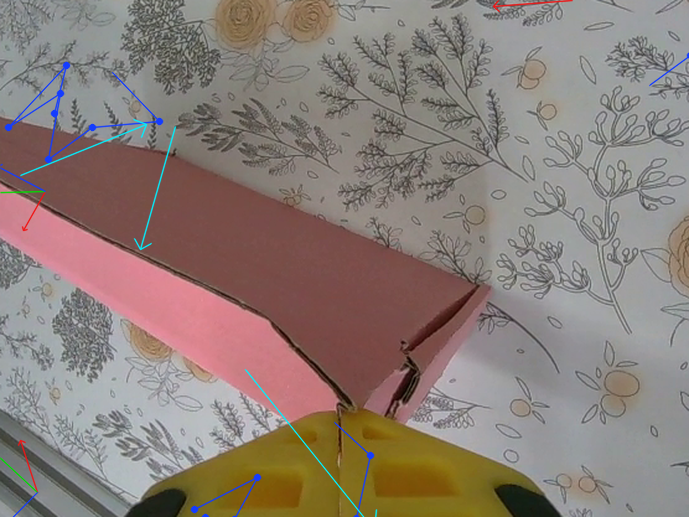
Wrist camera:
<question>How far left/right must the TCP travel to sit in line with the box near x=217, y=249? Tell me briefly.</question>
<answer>0.04 metres to the left or so.</answer>
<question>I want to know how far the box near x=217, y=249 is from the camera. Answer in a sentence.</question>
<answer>That's 0.15 metres.</answer>
